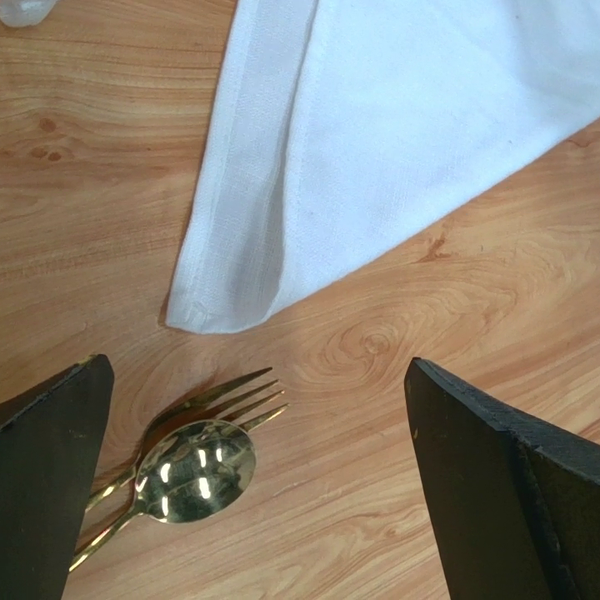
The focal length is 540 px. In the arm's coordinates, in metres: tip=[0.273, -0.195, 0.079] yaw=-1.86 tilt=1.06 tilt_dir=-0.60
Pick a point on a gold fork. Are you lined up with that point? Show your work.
Gold fork: pixel (198, 409)
Spot straight below the gripper: (170, 370)
Error right in the image ≈ 0.012 m
Error up in the image ≈ -0.015 m
Image right, in the arm's axes = (cos(yaw), sin(yaw)) = (cos(-1.86), sin(-1.86)) = (-0.285, -0.958)
Image up, in the arm's axes = (-sin(yaw), cos(yaw)) = (0.958, -0.285)
Move = error right × image right + error up × image up = 0.012 × (-0.285, -0.958) + (-0.015) × (0.958, -0.285) = (-0.018, -0.007) m
Target = tip + move = (0.273, -0.195) + (-0.018, -0.007) = (0.255, -0.202) m
Length of the move = √((-0.018)² + (-0.007)²) = 0.019 m
Lined up (within 0.02 m)? 0.019 < 0.02, so yes
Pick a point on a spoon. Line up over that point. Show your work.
Spoon: pixel (195, 472)
Spot straight below the gripper: (170, 370)
Error right in the image ≈ 0.005 m
Error up in the image ≈ -0.037 m
Image right, in the arm's axes = (cos(yaw), sin(yaw)) = (cos(-1.86), sin(-1.86)) = (-0.285, -0.958)
Image up, in the arm's axes = (-sin(yaw), cos(yaw)) = (0.958, -0.285)
Move = error right × image right + error up × image up = 0.005 × (-0.285, -0.958) + (-0.037) × (0.958, -0.285) = (-0.037, 0.006) m
Target = tip + move = (0.273, -0.195) + (-0.037, 0.006) = (0.236, -0.189) m
Length of the move = √((-0.037)² + 0.006²) = 0.037 m
Already lined up (within 0.02 m)? 0.037 ≥ 0.02, so no
